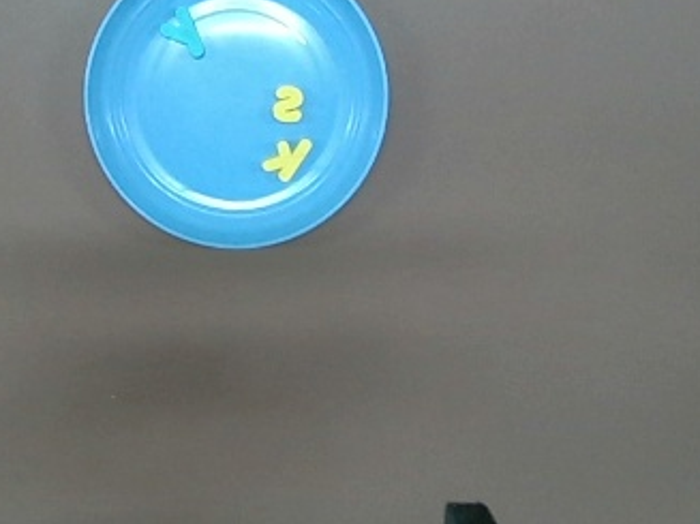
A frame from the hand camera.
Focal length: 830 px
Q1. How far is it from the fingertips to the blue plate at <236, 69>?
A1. 419 millimetres

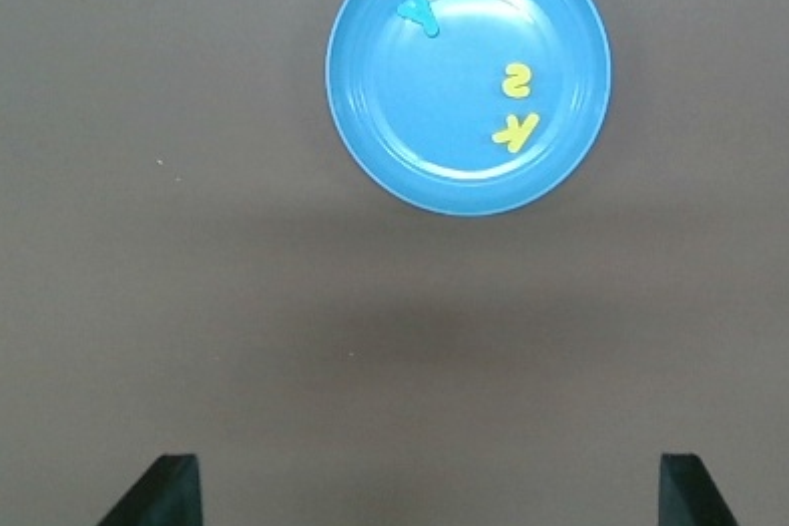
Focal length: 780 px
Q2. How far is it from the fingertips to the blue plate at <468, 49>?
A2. 419 millimetres

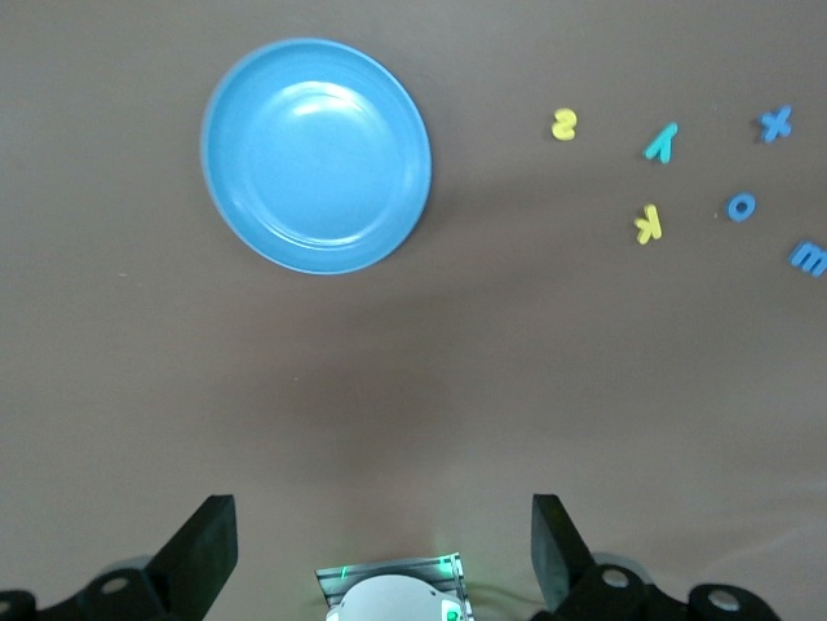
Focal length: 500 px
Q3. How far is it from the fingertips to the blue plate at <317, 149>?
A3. 361 millimetres

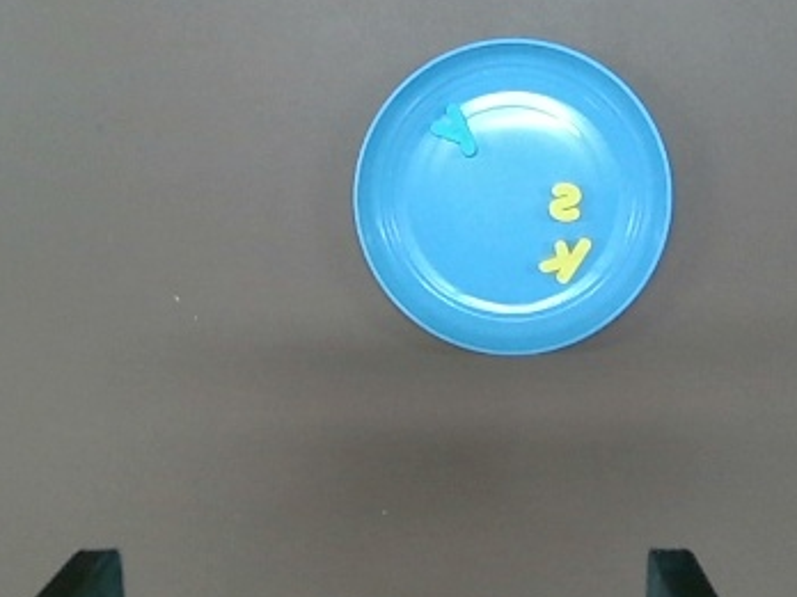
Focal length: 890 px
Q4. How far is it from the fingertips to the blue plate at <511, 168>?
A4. 421 millimetres

